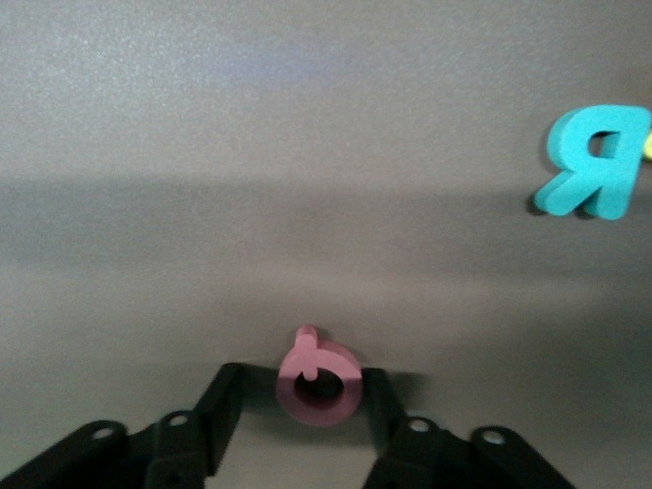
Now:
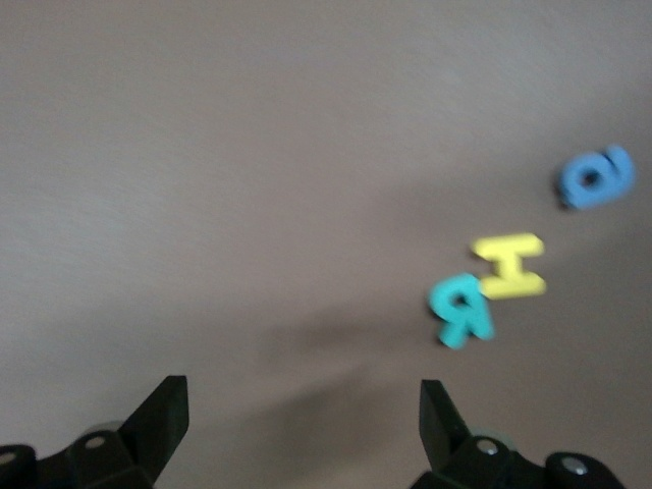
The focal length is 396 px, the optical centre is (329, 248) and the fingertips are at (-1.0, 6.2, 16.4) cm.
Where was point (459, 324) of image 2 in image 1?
[586, 179]
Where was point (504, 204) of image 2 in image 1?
out of view
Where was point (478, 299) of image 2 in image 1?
[635, 152]
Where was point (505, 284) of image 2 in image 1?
out of view
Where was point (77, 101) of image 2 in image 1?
out of view
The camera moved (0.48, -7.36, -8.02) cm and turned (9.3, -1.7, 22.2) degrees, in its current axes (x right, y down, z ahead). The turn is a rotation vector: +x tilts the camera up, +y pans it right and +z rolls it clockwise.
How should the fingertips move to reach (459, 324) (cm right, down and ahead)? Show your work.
Same point in image 1: (586, 179)
Lens distortion: small
With the camera's turn undone = (586, 179) rotated by (-9.3, 1.7, -22.2) degrees = (561, 149)
Shift in y = 149 - 324 = -175 px
Pixels from centre = 149 - 248 = -99 px
Depth = (focal length × move down - pixels from centre × move ahead) / shift = (396 × (-7.36) - (-99) × (-8.02)) / (-175) = (-2914.56 - 793.98) / (-175) = -3708.54 / (-175) = 21.2 cm
Right of the camera = (x - centre x) × depth / focal length = (459 - 329) × 21.2 / 396 = 7.0 cm
Down from the camera = (y - centre y) × depth / focal length = (324 - 248) × 21.2 / 396 = 4.1 cm
From the fingertips = (right, down, depth) - fingertips = (7.0, 4.1, 21.2) - (-1.0, 6.2, 16.4) = (8.0, -2.1, 4.8) cm
Is that point where the fingertips would close? no
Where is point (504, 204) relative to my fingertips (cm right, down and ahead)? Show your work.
Same point in image 1: out of view, so can't triangulate
Estimated depth ≈ 20.3 cm
Right of the camera = (x - centre x) × depth / focal length = (504 - 329) × 20.3 / 396 = 9.0 cm
Down from the camera = (y - centre y) × depth / focal length = (204 - 248) × 20.3 / 396 = -2.3 cm
From the fingertips = (right, down, depth) - fingertips = (9.0, -2.3, 20.3) - (-1.0, 6.2, 16.4) = (10.0, -8.5, 3.9) cm
Is that point where the fingertips would close? no
